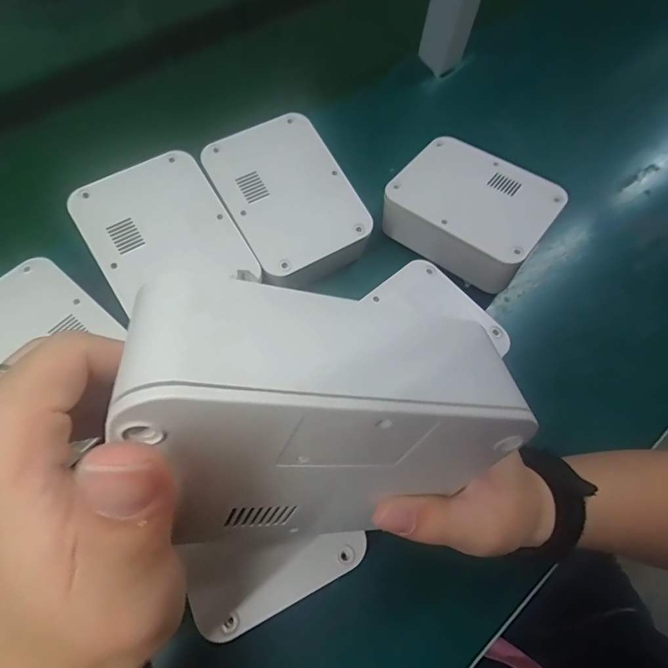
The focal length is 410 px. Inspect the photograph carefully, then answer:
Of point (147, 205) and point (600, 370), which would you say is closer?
point (147, 205)

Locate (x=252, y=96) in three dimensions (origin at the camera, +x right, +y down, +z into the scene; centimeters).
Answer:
(-15.1, -44.3, 76.2)

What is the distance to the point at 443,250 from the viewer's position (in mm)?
341

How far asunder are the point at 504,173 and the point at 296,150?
0.178 meters

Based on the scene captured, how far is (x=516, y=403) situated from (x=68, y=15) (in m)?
0.778

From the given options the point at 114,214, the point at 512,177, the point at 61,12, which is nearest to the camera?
the point at 114,214

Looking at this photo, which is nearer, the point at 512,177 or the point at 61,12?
the point at 512,177

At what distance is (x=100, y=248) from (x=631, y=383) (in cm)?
44.1

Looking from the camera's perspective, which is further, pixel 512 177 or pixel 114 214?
pixel 512 177

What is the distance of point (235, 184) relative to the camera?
322 mm

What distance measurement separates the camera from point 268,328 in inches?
4.51

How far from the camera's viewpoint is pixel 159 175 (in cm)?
31.2

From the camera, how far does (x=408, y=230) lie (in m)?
0.353

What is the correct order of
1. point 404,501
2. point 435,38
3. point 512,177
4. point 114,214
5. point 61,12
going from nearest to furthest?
point 404,501 < point 114,214 < point 512,177 < point 435,38 < point 61,12

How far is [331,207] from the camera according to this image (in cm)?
32.9

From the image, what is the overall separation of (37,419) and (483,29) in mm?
1258

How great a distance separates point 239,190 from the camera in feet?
1.056

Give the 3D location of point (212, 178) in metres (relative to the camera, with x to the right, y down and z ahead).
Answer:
(-0.095, -0.122, 0.321)

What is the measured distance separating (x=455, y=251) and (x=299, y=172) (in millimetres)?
142

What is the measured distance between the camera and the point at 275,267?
1.017 ft

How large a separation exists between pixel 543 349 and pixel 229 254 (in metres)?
0.288

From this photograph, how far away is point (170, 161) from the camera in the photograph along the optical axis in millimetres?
317

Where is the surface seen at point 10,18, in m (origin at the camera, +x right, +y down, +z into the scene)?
(-0.423, -0.412, 0.535)
